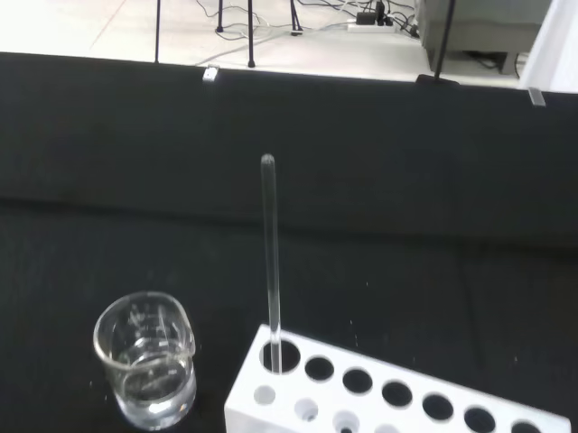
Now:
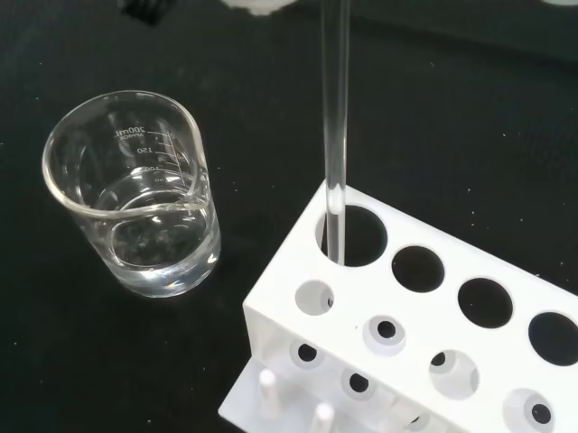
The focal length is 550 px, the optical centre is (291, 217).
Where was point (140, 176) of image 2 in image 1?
[142, 344]
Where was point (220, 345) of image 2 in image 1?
out of view
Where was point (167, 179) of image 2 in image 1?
[159, 344]
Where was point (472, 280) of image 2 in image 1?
[350, 370]
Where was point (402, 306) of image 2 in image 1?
[313, 390]
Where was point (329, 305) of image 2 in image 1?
[273, 398]
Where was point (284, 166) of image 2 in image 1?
[232, 324]
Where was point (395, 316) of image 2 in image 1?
[310, 396]
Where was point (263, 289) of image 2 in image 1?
[235, 394]
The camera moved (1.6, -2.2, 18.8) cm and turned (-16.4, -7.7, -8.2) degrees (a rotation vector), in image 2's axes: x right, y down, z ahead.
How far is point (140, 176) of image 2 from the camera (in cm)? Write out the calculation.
In image 1: (142, 344)
Lens distortion: small
Corrected for the turn = (142, 344) rotated by (16.4, 7.7, 8.2) degrees = (217, 167)
Shift in x = 217 - 140 = 77 px
Pixels from centre = 217 - 291 = -74 px
Depth = (focal length × move right - pixels from centre × move ahead) / shift = (550 × 1.6 - (-74) × 18.8) / 77 = (880 - (-1391.2)) / 77 = 2271.2 / 77 = 29.5 cm
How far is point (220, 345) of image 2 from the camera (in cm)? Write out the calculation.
In image 1: out of view, so can't triangulate
Depth by eye ≈ 29.8 cm
